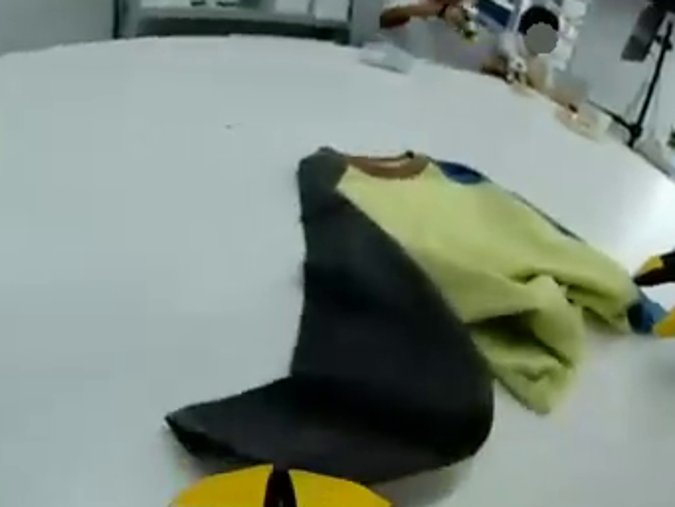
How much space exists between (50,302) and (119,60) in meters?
0.615

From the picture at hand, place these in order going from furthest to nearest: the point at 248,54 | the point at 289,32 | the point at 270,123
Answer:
the point at 289,32, the point at 248,54, the point at 270,123

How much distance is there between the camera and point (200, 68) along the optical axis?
2.140 ft

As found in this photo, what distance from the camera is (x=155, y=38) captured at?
82.0 cm

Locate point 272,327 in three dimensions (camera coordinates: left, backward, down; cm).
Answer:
(3.8, -24.3, 4.4)

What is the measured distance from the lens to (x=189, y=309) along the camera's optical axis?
0.775 ft

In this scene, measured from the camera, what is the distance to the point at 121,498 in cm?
14.0

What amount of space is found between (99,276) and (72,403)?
0.309 feet

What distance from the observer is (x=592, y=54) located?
4188mm

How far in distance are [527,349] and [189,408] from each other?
0.765 feet

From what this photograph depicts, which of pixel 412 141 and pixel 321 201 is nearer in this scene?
pixel 321 201

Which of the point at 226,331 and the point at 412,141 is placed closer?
the point at 226,331

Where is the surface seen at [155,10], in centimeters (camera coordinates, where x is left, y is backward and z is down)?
(80.6, -160.4, -116.2)

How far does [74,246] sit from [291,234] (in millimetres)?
162

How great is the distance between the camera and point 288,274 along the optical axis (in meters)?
0.284

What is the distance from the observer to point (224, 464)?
167 mm

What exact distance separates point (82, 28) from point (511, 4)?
10.876ft

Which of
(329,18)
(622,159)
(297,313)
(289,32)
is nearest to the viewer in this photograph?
(297,313)

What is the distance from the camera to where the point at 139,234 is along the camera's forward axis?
276 mm

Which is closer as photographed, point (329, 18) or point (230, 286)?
point (230, 286)

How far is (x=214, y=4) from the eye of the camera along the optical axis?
76.86 inches

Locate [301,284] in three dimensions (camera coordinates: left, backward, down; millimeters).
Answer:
(24, -279, 20)

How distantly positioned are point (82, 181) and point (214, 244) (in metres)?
0.146
